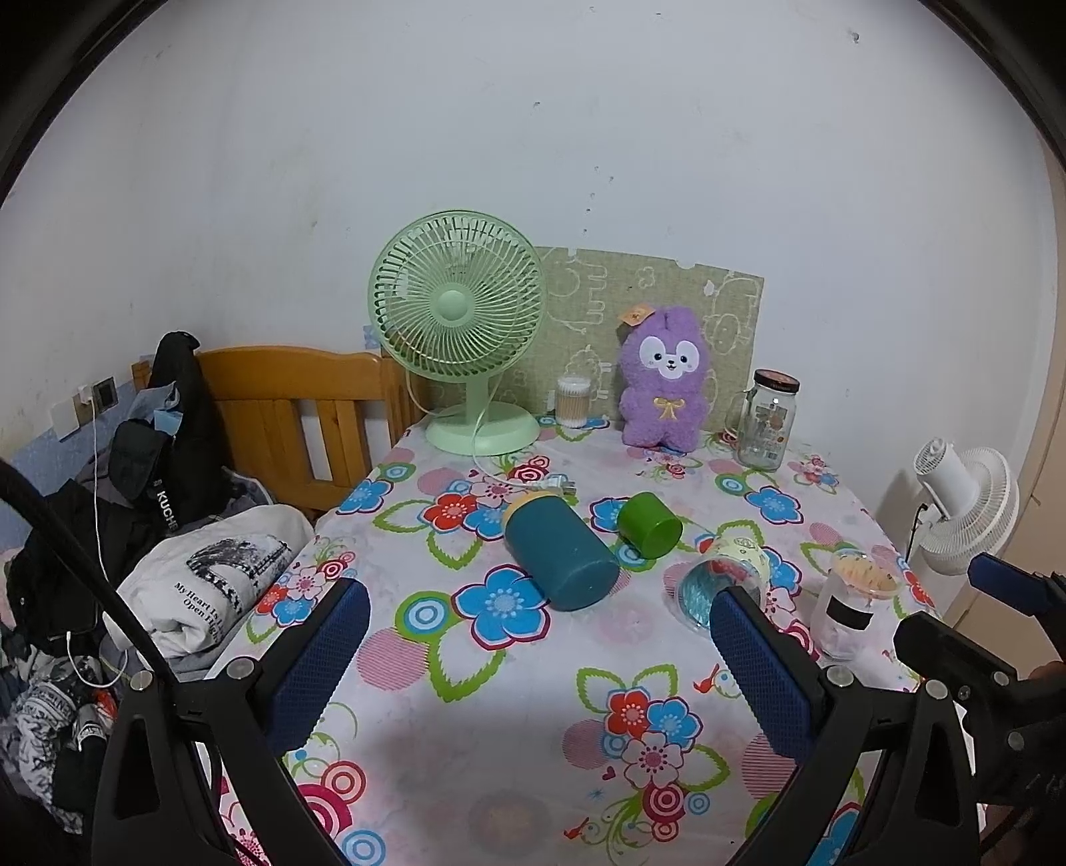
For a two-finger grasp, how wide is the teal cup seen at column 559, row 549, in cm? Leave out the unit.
6.5
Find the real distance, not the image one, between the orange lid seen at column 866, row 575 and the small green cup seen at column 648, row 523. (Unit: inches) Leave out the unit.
8.3
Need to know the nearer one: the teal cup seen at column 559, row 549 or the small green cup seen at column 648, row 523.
teal cup
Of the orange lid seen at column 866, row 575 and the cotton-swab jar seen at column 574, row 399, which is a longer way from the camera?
cotton-swab jar
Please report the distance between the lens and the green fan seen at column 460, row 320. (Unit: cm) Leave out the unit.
43.9
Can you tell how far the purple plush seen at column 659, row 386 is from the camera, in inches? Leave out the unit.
22.3
